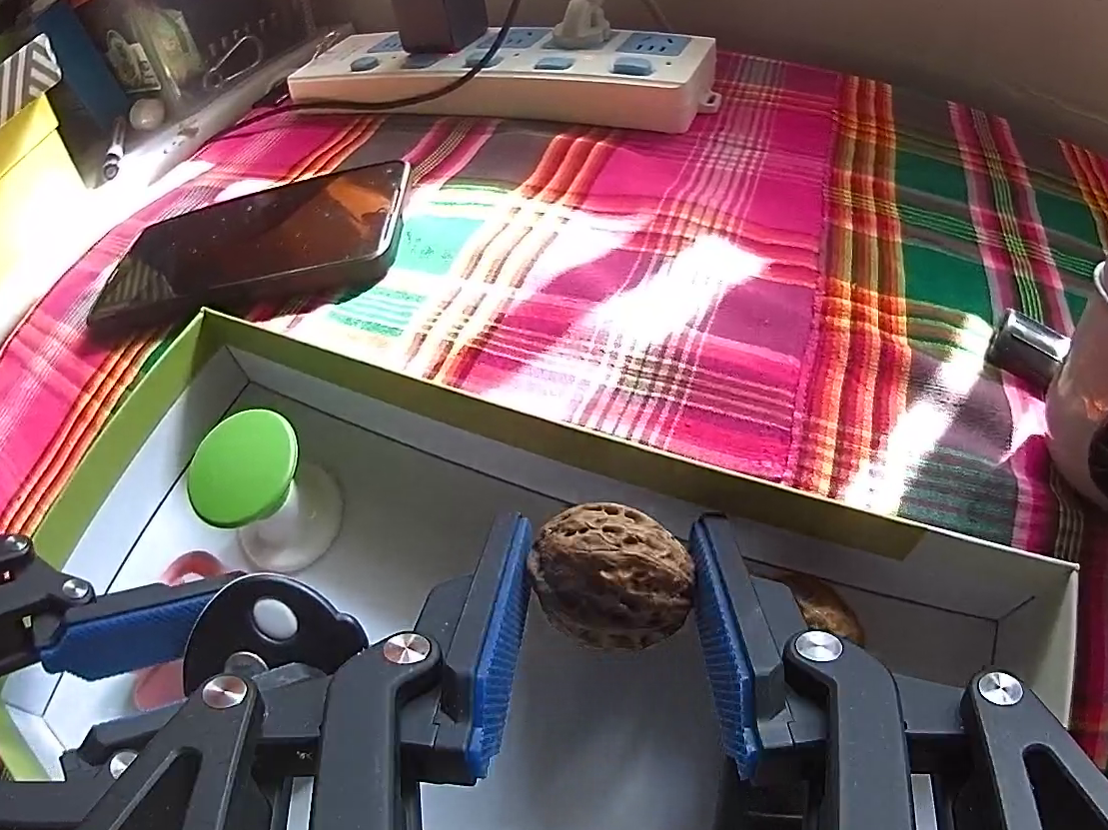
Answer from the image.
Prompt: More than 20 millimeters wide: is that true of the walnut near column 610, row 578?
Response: yes

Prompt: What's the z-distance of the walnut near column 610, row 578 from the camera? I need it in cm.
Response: 10.2 centimeters

